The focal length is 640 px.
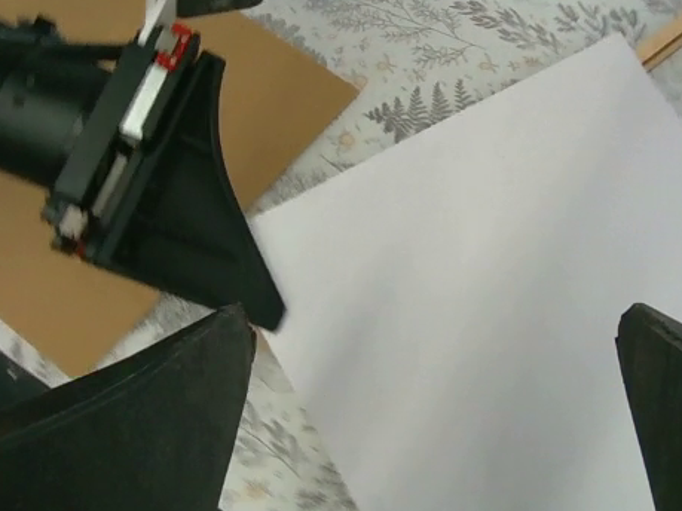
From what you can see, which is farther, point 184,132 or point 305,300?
point 305,300

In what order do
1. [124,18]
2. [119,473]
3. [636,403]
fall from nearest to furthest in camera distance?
[119,473] < [636,403] < [124,18]

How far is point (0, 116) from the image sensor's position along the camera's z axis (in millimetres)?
258

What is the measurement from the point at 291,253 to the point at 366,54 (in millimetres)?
277

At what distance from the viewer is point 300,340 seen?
33.3cm

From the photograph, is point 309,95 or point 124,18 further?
point 124,18

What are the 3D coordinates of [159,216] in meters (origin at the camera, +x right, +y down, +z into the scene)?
(-0.074, -0.017, 0.280)

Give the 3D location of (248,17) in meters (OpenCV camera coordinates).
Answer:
(-0.078, -0.209, 0.573)

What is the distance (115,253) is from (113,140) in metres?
0.044

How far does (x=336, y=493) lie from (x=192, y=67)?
0.280 metres

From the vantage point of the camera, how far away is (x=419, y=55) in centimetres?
54.9

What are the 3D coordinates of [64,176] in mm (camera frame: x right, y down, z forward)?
(-98, -29, 247)

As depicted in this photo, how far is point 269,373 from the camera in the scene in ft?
1.490

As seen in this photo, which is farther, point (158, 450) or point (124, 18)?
point (124, 18)

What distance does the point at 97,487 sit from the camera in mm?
88

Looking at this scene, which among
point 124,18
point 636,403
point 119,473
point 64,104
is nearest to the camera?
point 119,473

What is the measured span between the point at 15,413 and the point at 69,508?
0.056 feet

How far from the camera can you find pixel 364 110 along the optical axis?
0.531 metres

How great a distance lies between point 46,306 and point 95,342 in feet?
0.149

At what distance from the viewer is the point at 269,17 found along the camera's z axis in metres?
0.574

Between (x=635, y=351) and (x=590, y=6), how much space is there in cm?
52.8

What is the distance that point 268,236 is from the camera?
333mm

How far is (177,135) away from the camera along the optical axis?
27.8cm
